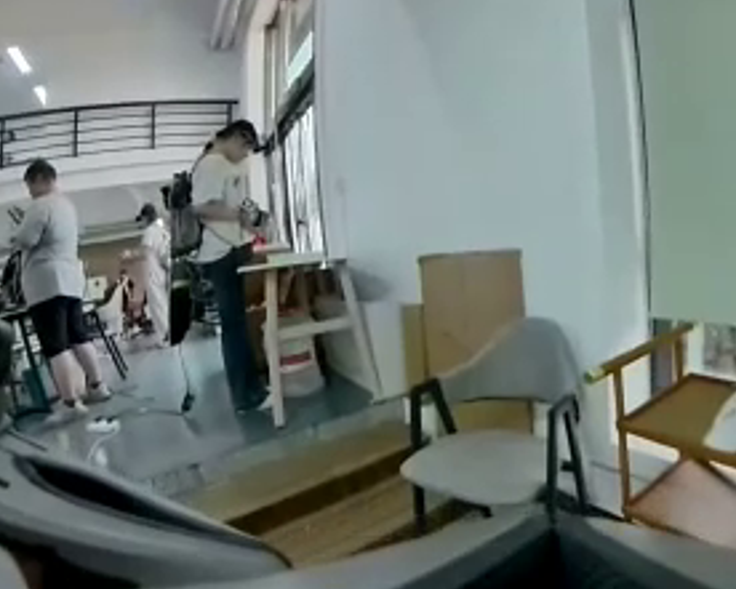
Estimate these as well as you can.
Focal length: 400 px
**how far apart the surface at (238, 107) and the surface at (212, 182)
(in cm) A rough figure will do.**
Somewhere around 536 cm.

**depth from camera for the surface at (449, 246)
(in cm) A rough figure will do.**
That's 167 cm.

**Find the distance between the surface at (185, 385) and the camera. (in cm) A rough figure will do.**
About 259 cm from the camera.

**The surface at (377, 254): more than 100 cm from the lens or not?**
Yes

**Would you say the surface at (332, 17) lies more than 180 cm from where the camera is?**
Yes

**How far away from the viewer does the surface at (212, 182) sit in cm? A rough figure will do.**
Roughly 227 cm.

